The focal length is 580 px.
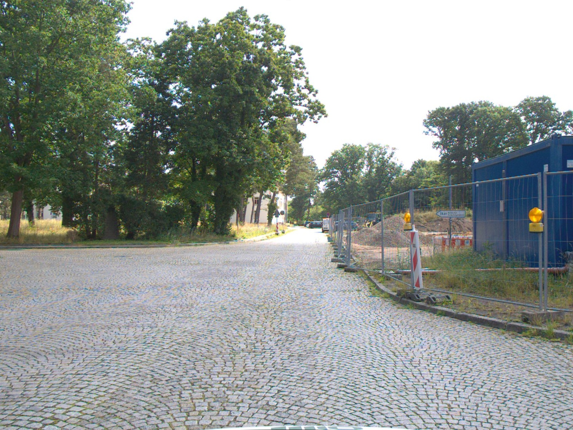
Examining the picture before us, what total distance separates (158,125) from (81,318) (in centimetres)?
3597

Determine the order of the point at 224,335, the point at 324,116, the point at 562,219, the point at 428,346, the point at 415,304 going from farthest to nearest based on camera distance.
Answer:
the point at 324,116 > the point at 562,219 > the point at 415,304 > the point at 224,335 > the point at 428,346

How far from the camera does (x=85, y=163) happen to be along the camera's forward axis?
39989 millimetres

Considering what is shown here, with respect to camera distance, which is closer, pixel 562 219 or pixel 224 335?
pixel 224 335

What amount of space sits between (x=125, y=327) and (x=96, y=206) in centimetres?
3361

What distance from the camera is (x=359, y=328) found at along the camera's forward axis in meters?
8.53

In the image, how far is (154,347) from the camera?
7096 mm

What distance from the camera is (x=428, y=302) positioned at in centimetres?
1035

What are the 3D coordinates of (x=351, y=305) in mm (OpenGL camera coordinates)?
(1216, -1617, -10898)

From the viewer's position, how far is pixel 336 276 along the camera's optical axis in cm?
1676

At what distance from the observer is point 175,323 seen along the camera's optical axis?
28.8 feet

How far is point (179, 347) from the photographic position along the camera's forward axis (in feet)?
22.9

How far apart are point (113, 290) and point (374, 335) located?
7.52m

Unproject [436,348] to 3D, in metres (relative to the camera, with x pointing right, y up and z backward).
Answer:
(1.84, -1.56, -7.09)

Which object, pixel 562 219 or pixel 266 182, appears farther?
pixel 266 182

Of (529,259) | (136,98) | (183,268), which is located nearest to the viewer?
(529,259)

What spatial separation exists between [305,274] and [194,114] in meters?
27.1

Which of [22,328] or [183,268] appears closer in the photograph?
[22,328]

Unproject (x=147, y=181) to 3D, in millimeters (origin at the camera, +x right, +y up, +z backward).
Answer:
(-10291, 2339, -42808)

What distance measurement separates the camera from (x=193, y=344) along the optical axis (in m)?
7.16

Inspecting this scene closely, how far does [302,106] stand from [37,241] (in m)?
23.4

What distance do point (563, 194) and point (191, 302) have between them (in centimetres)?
773

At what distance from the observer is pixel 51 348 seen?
7.15 metres
